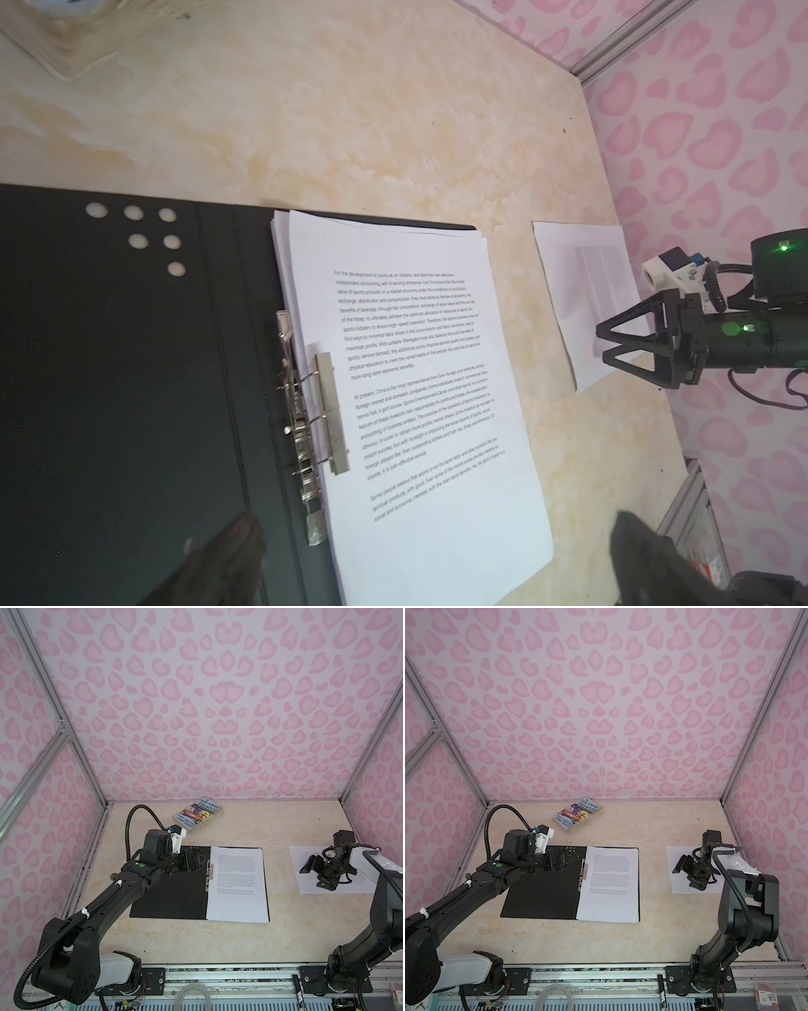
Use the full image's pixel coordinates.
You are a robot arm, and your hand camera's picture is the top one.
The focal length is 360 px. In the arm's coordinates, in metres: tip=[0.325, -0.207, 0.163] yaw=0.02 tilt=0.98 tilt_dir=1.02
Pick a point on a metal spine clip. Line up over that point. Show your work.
Metal spine clip: at (321, 416)
Spot straight below the gripper: (259, 491)
Gap right in the picture ≈ 0.024 m
Gap up in the picture ≈ 0.039 m
Picture right, in the arm's axes = (cos(yaw), sin(yaw)) = (cos(0.02), sin(0.02)) = (1.000, 0.020)
Picture up, in the arm's axes = (-sin(yaw), cos(yaw)) = (-0.020, 1.000)
Move = gap right · picture right + gap up · picture up = 0.024 · (1.000, 0.020) + 0.039 · (-0.020, 1.000) = (0.023, 0.039) m
New position = tip + move = (0.325, -0.207) + (0.023, 0.039) = (0.348, -0.168) m
Length of the move = √(0.023² + 0.039²) = 0.045 m
Already lined up (within 0.02 m)? 0.045 ≥ 0.02, so no
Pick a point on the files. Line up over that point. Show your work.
Files: at (421, 394)
Spot straight below the gripper: (259, 491)
Gap right in the picture ≈ 0.114 m
Gap up in the picture ≈ 0.061 m
Picture right, in the arm's axes = (cos(yaw), sin(yaw)) = (cos(0.02), sin(0.02)) = (1.000, 0.020)
Picture up, in the arm's axes = (-sin(yaw), cos(yaw)) = (-0.020, 1.000)
Move = gap right · picture right + gap up · picture up = 0.114 · (1.000, 0.020) + 0.061 · (-0.020, 1.000) = (0.113, 0.063) m
New position = tip + move = (0.325, -0.207) + (0.113, 0.063) = (0.438, -0.144) m
Length of the move = √(0.113² + 0.063²) = 0.129 m
Already lined up (within 0.02 m)? 0.129 ≥ 0.02, so no
